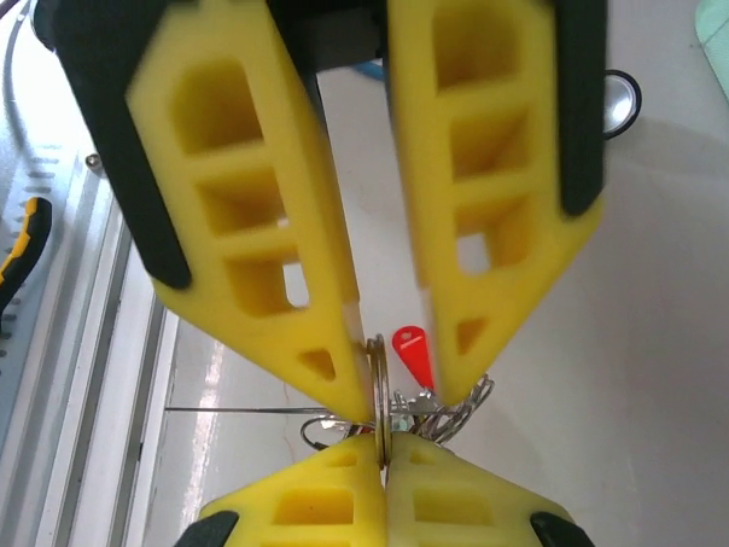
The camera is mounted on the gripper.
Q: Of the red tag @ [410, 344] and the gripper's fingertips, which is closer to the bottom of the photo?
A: the gripper's fingertips
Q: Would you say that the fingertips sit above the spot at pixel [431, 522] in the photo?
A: yes
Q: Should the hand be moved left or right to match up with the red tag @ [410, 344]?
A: right
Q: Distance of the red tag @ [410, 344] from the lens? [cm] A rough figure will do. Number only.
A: 28
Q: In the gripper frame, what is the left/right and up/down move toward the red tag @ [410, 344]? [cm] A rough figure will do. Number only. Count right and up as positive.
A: (2, -8)
